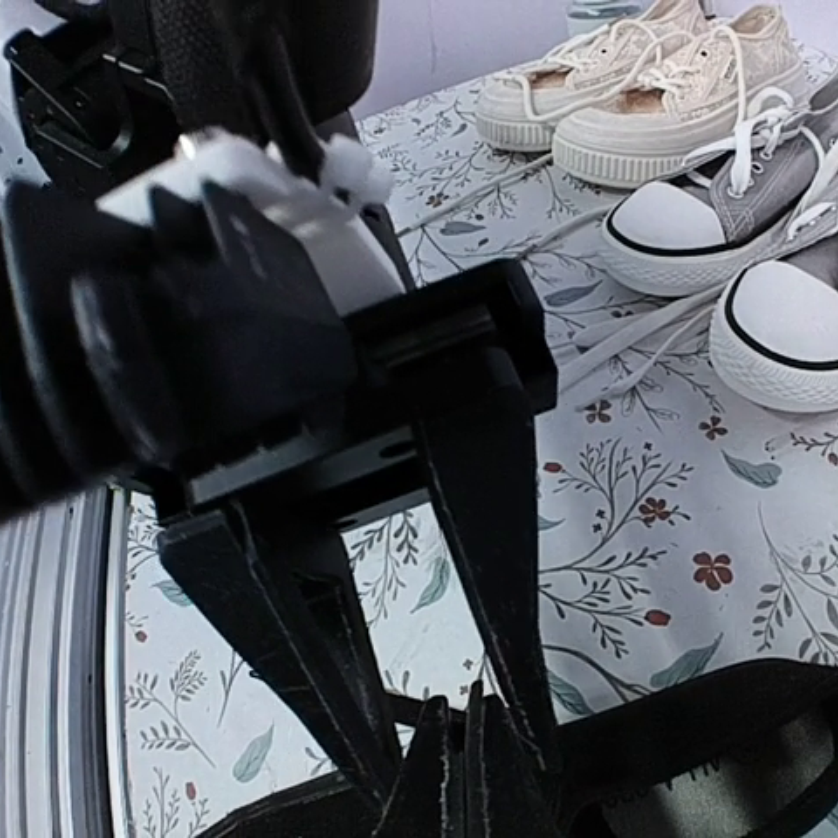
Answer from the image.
Moving straight from the camera at a steady speed, which of the shoe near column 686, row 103 or the white toe cap near column 783, row 306 would be reached later?
The shoe
Of the right or left border of the picture, which does the shoe sit away from?
Left
If the camera turned away from the white toe cap near column 783, row 306 by mistake, from which edge of the view would the white toe cap near column 783, row 306 leave, right or left?
Right
If you crop this photo from the top edge downward, is the shoe the last of the two to be cut away, compared with the white toe cap near column 783, row 306?
No
Does the shoe fall short of being as far from the camera as the white toe cap near column 783, row 306?
No
Is the claim 'the shoe is not on the left side of the photo' correct?
Yes
